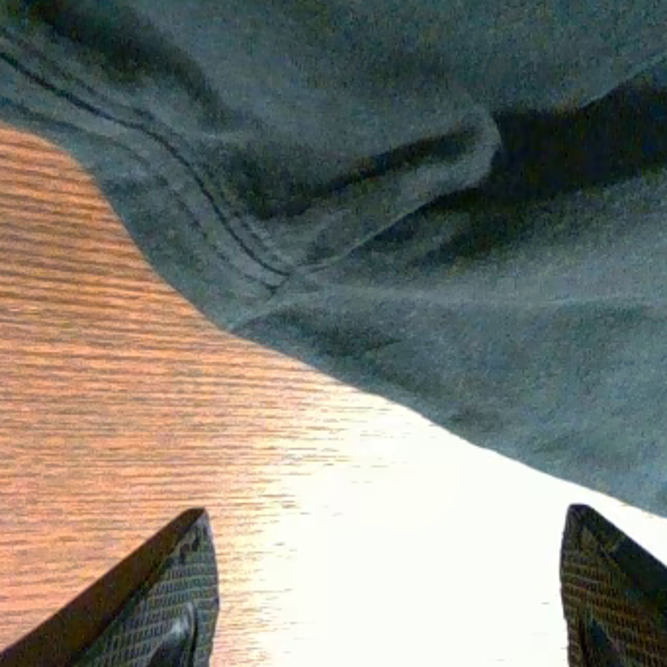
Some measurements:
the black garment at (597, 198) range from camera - 14 cm.
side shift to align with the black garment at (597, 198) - Right by 5 cm.
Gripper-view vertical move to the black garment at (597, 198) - Up.
